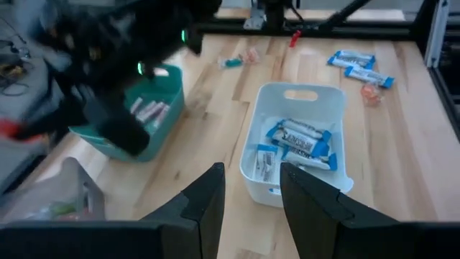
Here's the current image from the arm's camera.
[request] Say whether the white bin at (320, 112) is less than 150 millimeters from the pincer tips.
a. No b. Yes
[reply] a. No
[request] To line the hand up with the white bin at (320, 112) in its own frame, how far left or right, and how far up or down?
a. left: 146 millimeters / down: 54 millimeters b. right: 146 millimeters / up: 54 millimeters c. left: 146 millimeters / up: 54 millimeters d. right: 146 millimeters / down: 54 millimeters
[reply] d. right: 146 millimeters / down: 54 millimeters
